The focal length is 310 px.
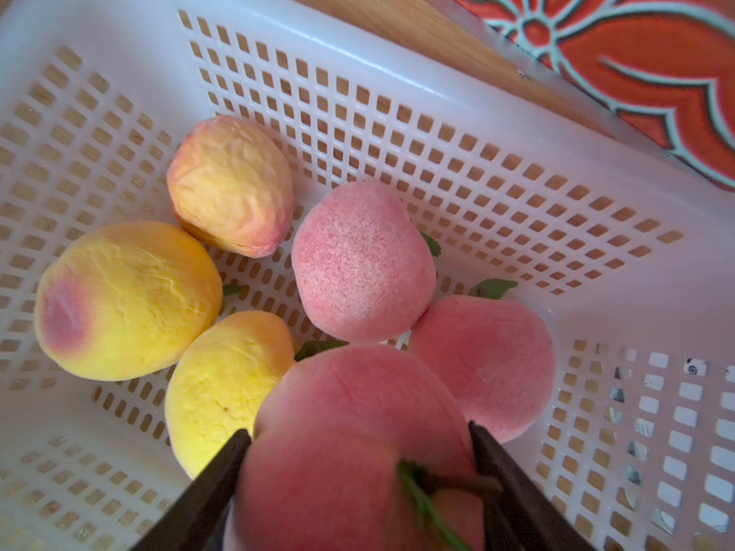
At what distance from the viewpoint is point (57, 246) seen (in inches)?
6.63

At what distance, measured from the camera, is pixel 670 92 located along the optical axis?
0.753 feet

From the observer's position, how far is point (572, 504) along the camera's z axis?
0.16 m

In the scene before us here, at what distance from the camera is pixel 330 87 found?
0.15 metres

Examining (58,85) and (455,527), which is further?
(58,85)

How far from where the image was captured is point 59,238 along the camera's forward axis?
0.17 meters

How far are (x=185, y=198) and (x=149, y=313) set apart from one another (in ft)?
0.19

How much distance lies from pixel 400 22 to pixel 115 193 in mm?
247

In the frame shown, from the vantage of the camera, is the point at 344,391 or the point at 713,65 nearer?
the point at 344,391

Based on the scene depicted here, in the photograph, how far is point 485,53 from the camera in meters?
0.25

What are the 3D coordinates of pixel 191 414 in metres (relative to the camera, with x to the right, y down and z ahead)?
(-0.078, 0.057, 0.135)

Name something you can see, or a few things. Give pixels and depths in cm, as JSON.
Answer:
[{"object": "pink leafy peach", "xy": [359, 390], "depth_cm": 7.6}]

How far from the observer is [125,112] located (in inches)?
6.83

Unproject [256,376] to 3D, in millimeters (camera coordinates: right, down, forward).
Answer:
(-50, 42, 138)

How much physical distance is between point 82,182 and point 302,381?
0.18m

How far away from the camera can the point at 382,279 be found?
0.14 m

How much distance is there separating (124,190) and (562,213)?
0.25m

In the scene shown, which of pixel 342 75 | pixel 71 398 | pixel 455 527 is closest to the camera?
pixel 455 527
